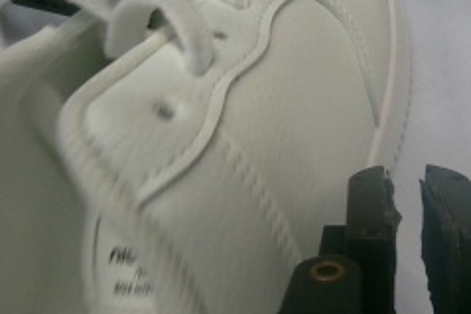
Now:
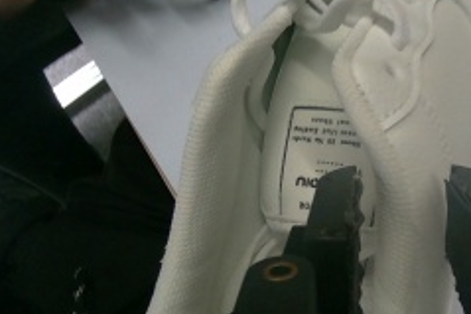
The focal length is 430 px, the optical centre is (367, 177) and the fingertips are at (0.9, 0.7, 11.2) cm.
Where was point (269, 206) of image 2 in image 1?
[85, 289]
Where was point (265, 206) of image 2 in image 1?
[83, 289]
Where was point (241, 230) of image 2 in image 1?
out of view
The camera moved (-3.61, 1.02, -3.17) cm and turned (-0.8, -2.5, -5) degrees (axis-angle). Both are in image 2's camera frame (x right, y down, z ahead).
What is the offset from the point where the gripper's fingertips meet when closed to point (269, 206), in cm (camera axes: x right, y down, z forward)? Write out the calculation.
Same point in image 1: (85, 289)
Lens distortion: small
Corrected for the turn = (85, 289) rotated by (0.8, 2.5, 5) degrees = (104, 256)
Parallax in x = 104 - 269 = -165 px
Pixels from centre = 104 - 367 = -263 px
Depth = (focal length * move right - pixels from centre * move ahead) / parallax = (430 * (-3.61) - (-263) * (-3.17)) / (-165) = (-1552.3 - 833.71) / (-165) = -2386.01 / (-165) = 14.5 cm
Right of the camera = (x - centre x) * depth / focal length = (269 - 367) * 14.5 / 430 = -3.3 cm
Down from the camera = (y - centre y) * depth / focal length = (206 - 177) * 14.5 / 430 = 1.0 cm
Offset = (right, down, depth) - fingertips = (-3.3, 1.0, 14.5) - (0.9, 0.7, 11.2) = (-4.2, 0.3, 3.3) cm
Between the fingers? no
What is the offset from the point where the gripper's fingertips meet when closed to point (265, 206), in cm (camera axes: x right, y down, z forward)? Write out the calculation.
Same point in image 1: (83, 289)
Lens distortion: small
Corrected for the turn = (83, 289) rotated by (0.8, 2.5, 5) degrees = (102, 256)
Parallax in x = 102 - 265 = -163 px
Pixels from centre = 102 - 367 = -265 px
Depth = (focal length * move right - pixels from centre * move ahead) / parallax = (430 * (-3.61) - (-265) * (-3.17)) / (-163) = (-1552.3 - 840.05) / (-163) = -2392.35 / (-163) = 14.7 cm
Right of the camera = (x - centre x) * depth / focal length = (265 - 367) * 14.7 / 430 = -3.5 cm
Down from the camera = (y - centre y) * depth / focal length = (206 - 177) * 14.7 / 430 = 1.0 cm
Offset = (right, down, depth) - fingertips = (-3.5, 1.0, 14.7) - (0.9, 0.7, 11.2) = (-4.4, 0.3, 3.5) cm
Between the fingers? no
